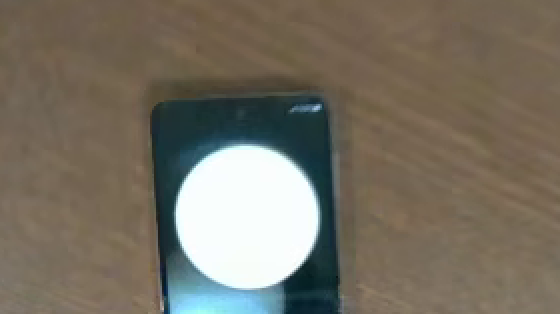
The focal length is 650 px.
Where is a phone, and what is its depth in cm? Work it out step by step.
Position in the image: (241, 147)
Endpoints: (163, 306), (341, 296)
Size in pixels = √((341 - 163)² + (306 - 296)²) = 178 px
True size ≈ 7.3 cm
Distance from the camera = focal length × true size / size in pixels = 650 × 7.3 / 178 = 26.7 cm
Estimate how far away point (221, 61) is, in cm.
26.7
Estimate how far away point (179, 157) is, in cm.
26.3
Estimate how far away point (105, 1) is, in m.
0.261
